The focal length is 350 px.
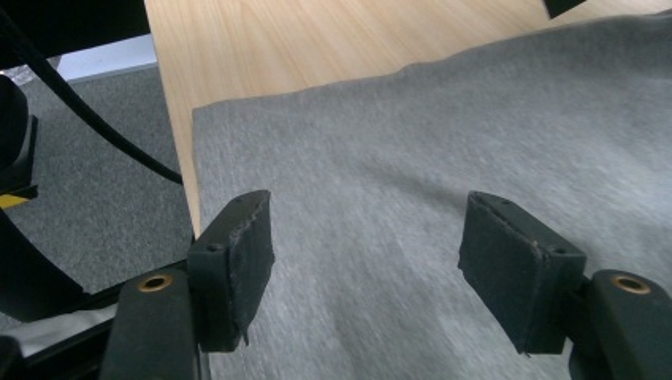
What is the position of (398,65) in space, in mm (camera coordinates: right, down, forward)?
(38, -76, 209)

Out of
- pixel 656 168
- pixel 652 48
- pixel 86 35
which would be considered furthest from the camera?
pixel 86 35

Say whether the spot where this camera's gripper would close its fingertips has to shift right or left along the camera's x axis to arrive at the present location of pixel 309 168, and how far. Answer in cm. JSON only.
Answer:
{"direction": "left", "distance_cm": 2.1}

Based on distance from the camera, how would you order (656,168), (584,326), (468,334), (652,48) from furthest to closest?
1. (652,48)
2. (656,168)
3. (468,334)
4. (584,326)

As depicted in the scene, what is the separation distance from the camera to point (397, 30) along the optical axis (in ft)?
0.748

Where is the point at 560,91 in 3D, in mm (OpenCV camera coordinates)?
(124, -55, 189)

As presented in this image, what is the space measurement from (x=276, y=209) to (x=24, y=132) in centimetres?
18.3

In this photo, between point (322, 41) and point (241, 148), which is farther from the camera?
point (322, 41)

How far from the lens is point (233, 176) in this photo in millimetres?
171

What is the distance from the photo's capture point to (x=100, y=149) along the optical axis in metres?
1.052

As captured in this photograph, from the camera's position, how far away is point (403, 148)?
174mm

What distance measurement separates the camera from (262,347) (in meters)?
0.128

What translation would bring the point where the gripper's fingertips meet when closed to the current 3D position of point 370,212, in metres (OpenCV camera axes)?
(0.007, 0.004, 0.043)

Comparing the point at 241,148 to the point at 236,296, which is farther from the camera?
the point at 241,148

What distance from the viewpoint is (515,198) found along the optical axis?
0.507 feet

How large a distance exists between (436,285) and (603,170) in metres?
0.100

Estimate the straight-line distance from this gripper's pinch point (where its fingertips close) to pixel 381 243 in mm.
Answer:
40

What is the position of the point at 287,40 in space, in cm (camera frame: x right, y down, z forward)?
(-3.2, -10.0, 23.0)

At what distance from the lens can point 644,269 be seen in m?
0.134

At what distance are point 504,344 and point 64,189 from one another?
1201 millimetres

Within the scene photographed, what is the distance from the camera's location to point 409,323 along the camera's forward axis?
0.129 meters

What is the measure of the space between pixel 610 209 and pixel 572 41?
0.111 m

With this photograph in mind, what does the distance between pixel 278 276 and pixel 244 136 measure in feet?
0.264

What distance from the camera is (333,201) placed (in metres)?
0.160

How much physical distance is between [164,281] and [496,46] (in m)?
0.222

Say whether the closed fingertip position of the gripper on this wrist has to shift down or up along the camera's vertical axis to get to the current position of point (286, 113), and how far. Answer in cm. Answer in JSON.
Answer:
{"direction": "up", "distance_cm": 4.9}

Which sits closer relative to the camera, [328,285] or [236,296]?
[236,296]
